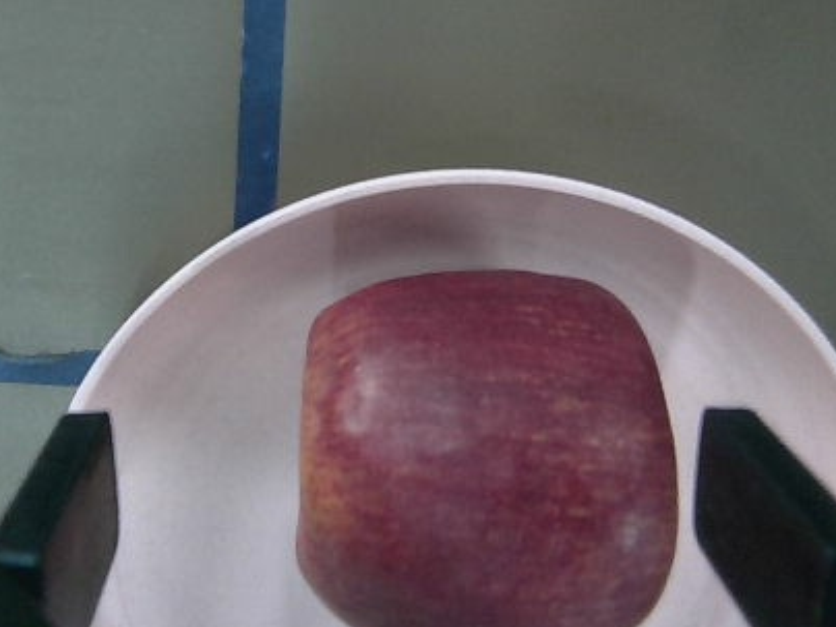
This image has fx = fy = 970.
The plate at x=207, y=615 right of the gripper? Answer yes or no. no
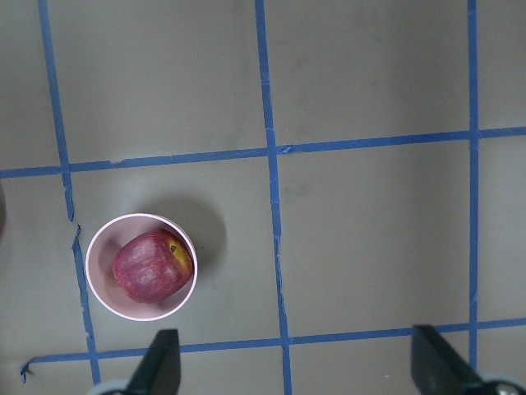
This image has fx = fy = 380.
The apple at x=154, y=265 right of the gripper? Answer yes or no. no
